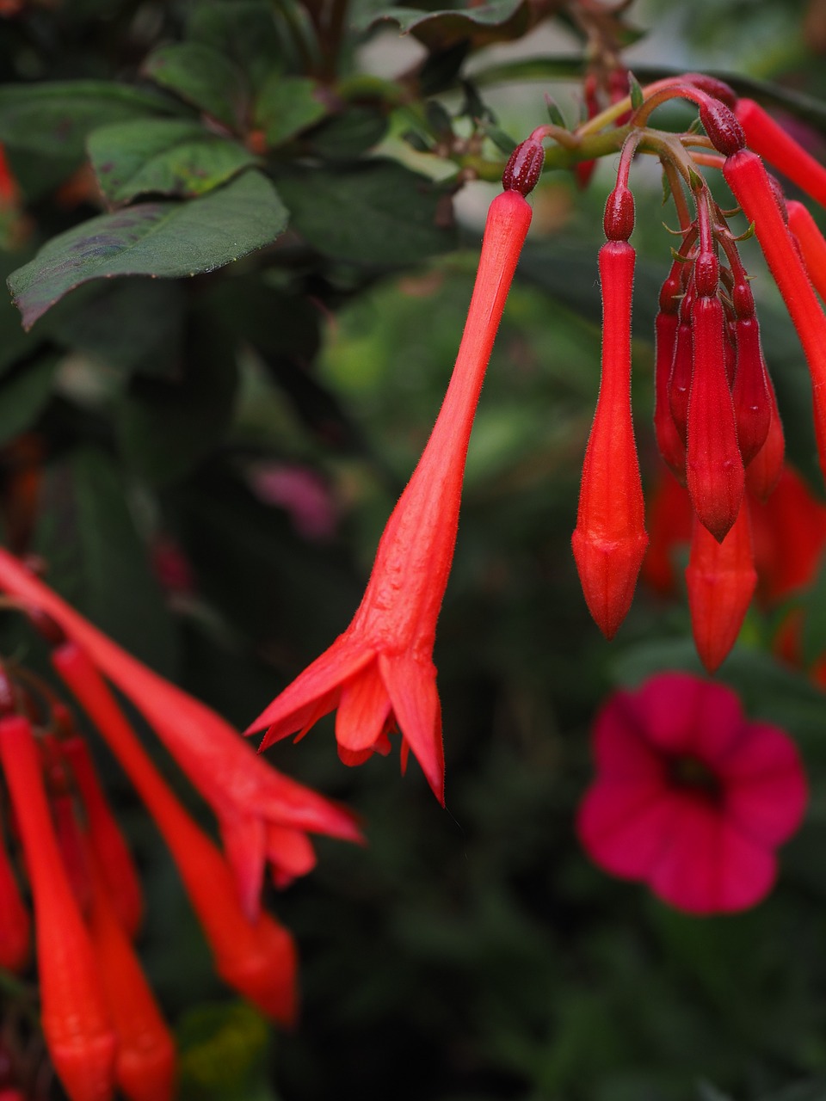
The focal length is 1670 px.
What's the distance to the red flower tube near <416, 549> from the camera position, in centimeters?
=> 15.9 cm
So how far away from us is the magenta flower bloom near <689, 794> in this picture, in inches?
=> 10.6 in
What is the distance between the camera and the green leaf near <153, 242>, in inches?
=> 6.2 in
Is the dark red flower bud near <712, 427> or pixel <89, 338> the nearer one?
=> The dark red flower bud near <712, 427>
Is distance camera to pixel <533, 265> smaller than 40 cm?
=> Yes
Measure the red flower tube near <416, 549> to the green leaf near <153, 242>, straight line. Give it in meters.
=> 0.038 m
